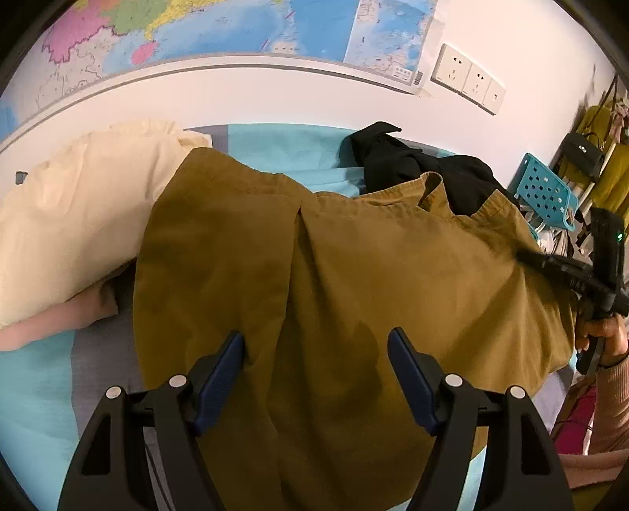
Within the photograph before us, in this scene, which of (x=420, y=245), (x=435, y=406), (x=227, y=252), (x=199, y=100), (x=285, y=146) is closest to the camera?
(x=435, y=406)

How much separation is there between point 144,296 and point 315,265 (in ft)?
0.34

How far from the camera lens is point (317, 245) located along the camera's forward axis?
14.9 centimetres

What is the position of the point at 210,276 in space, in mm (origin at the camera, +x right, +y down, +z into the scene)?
(-57, 4, 123)

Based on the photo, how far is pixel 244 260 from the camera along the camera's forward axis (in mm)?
127

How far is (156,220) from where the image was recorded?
129mm

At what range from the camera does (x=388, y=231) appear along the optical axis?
0.596 ft

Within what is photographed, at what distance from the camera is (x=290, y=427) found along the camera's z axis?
0.10 metres

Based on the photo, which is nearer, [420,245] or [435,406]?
[435,406]

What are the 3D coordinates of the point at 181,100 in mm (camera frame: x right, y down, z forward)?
(-178, -225, 227)

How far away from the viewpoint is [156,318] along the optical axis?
4.36 inches

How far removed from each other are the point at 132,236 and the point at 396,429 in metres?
0.20

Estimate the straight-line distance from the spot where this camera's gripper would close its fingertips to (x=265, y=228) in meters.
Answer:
0.07

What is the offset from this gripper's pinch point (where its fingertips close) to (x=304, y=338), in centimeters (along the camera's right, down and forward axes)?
(-0.5, 0.1, -0.9)

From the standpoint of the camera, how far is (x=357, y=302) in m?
0.13

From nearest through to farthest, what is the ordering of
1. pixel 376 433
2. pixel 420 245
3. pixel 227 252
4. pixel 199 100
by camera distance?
pixel 376 433
pixel 227 252
pixel 420 245
pixel 199 100

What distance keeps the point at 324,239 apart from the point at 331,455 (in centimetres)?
12.5

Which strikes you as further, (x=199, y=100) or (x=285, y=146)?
(x=285, y=146)

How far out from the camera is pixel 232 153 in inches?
11.87

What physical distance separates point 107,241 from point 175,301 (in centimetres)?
7.6

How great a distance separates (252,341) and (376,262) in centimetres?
9.0

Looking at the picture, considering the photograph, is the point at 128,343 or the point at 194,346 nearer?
the point at 194,346

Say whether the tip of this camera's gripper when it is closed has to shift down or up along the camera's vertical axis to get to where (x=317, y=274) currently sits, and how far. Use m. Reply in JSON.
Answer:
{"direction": "up", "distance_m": 0.031}

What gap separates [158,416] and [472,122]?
25.66 inches

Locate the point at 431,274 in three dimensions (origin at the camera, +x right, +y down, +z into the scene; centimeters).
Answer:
(8.2, 0.4, 15.9)

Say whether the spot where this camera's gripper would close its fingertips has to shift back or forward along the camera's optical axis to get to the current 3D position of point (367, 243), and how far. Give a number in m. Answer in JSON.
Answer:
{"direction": "forward", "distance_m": 0.034}

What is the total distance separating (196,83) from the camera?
21.8 centimetres
